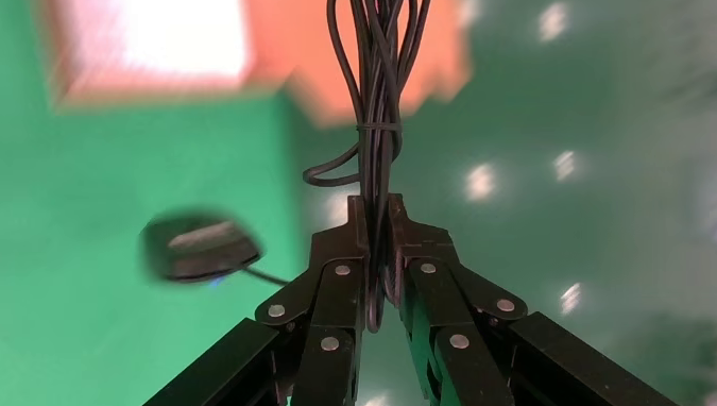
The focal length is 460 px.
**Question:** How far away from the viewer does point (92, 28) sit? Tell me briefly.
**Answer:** Looks like 0.365 m.

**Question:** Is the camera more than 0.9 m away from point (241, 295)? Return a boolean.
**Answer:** false

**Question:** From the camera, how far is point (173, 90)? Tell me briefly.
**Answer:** Depth: 0.406 m.

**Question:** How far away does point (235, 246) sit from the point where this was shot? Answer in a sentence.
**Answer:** Its depth is about 0.402 m.

